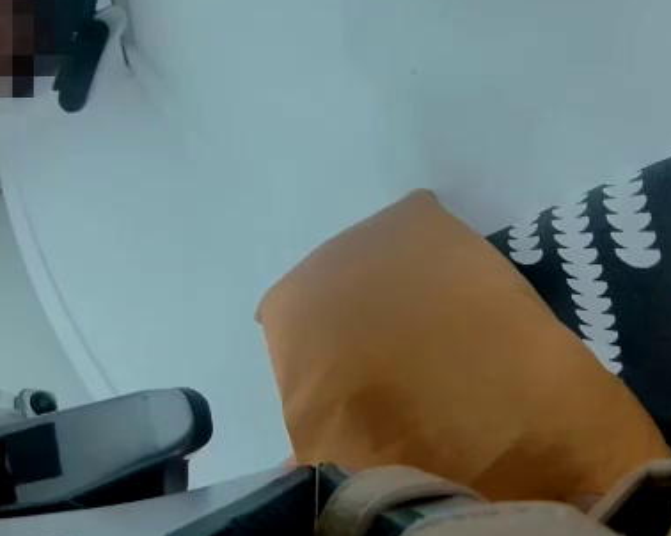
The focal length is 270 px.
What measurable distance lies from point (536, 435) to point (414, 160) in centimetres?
48.3

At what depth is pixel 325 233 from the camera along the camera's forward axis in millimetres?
849

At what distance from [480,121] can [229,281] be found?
4.215 ft

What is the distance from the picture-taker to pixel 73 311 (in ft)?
3.42

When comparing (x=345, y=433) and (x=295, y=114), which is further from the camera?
(x=295, y=114)

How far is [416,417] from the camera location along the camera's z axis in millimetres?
213

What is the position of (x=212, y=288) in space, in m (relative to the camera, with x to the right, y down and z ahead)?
(-0.643, 0.089, 1.323)

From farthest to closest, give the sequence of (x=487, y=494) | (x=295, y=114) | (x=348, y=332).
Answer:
(x=295, y=114) > (x=348, y=332) > (x=487, y=494)

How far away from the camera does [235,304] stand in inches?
52.74

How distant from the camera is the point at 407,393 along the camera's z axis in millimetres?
227

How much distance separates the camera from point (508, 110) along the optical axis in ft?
1.10

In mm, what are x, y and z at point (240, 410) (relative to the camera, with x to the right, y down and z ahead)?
(-491, 724, 1196)

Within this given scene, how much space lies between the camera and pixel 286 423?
11.44 inches

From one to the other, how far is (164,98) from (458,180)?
1.89m

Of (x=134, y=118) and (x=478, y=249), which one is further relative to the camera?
(x=134, y=118)

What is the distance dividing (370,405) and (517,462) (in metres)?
0.14

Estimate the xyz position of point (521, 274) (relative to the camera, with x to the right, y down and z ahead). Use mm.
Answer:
(255, -1, 339)

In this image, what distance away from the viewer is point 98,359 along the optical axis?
40.26 inches

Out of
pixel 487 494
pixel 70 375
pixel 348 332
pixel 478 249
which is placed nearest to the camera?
pixel 487 494

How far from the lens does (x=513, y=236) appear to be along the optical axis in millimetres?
363

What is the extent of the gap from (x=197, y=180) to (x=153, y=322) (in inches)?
33.30

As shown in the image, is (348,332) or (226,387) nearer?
(348,332)

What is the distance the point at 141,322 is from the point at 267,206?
86.9cm
